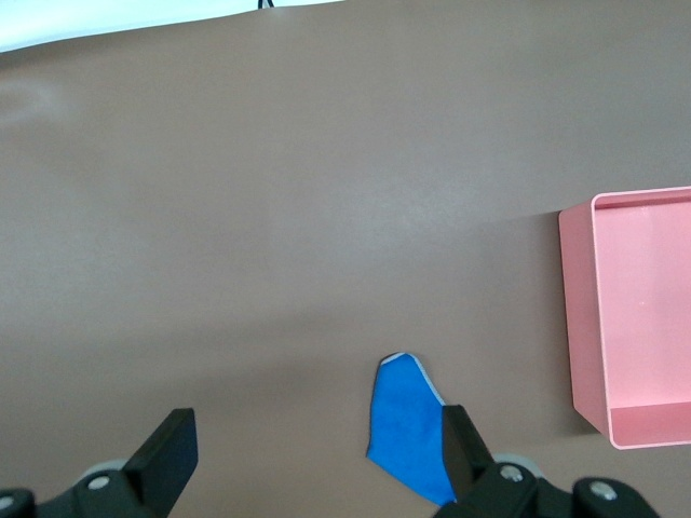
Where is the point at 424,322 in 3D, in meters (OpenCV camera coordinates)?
(0.113, 0.091, 0.619)

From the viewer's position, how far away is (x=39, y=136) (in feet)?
2.02

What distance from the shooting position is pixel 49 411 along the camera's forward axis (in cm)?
62.4

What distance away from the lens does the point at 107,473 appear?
109mm

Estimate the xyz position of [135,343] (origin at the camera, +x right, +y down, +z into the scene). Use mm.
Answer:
(-318, 124, 622)

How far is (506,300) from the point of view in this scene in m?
0.62

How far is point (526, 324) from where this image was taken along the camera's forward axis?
0.62m

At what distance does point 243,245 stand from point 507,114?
0.44m

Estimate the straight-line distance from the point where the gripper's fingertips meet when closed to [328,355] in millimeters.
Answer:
464

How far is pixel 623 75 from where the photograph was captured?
0.61 meters

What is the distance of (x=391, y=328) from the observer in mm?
620

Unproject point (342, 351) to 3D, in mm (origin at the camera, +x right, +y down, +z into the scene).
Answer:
(-8, 134, 621)

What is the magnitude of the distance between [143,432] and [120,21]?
0.61 metres

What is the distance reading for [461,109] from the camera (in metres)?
0.61

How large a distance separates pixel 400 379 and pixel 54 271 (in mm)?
541

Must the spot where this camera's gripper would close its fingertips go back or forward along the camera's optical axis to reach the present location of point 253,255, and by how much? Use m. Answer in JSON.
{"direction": "forward", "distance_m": 0.455}

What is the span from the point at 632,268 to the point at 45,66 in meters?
0.92

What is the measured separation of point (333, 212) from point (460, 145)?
0.21 metres

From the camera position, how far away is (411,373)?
61.6 cm

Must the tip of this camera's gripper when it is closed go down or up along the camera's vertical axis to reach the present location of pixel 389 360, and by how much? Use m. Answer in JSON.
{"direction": "down", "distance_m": 0.088}

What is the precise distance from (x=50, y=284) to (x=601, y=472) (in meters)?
0.88

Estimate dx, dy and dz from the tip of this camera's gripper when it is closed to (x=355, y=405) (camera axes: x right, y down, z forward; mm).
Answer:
(22, 156, 458)
